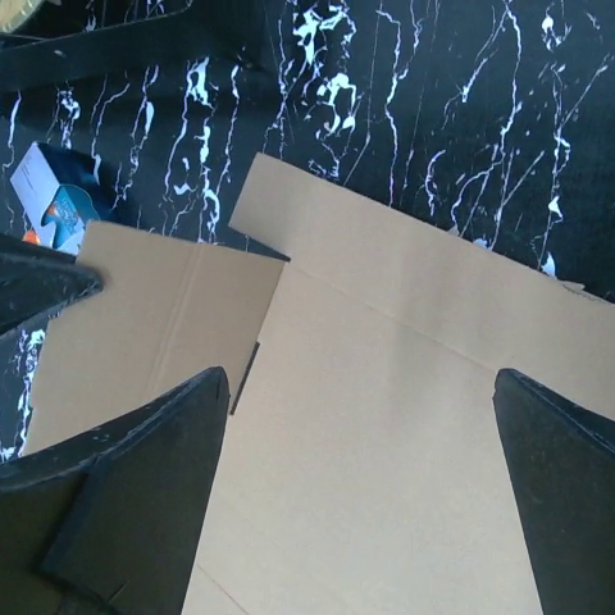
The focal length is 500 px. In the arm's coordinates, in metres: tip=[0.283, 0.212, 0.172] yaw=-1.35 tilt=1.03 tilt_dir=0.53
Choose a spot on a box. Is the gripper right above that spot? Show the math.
Box: at (54, 182)
Spot straight below the gripper: (484, 367)
Offset right in the image ≈ -0.338 m
Offset up in the image ≈ 0.153 m
Image right, in the arm's axes = (cos(yaw), sin(yaw)) = (cos(-1.35), sin(-1.35)) = (0.219, -0.976)
Image up, in the arm's axes = (-sin(yaw), cos(yaw)) = (0.976, 0.219)
Move = offset right × image right + offset up × image up = -0.338 × (0.219, -0.976) + 0.153 × (0.976, 0.219) = (0.075, 0.363) m
Target = tip + move = (0.283, 0.212) + (0.075, 0.363) = (0.358, 0.575) m
Distance to move = √(0.075² + 0.363²) = 0.371 m
Lined up (within 0.02 m)? 0.371 ≥ 0.02, so no
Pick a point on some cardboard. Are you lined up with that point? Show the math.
Cardboard: at (361, 500)
Spot straight below the gripper: (484, 367)
Offset right in the image ≈ -0.080 m
Offset up in the image ≈ -0.082 m
Image right, in the arm's axes = (cos(yaw), sin(yaw)) = (cos(-1.35), sin(-1.35)) = (0.219, -0.976)
Image up, in the arm's axes = (-sin(yaw), cos(yaw)) = (0.976, 0.219)
Move = offset right × image right + offset up × image up = -0.080 × (0.219, -0.976) + (-0.082) × (0.976, 0.219) = (-0.098, 0.060) m
Target = tip + move = (0.283, 0.212) + (-0.098, 0.060) = (0.185, 0.272) m
Distance to move = √((-0.098)² + 0.060²) = 0.115 m
Lined up (within 0.02 m)? 0.115 ≥ 0.02, so no
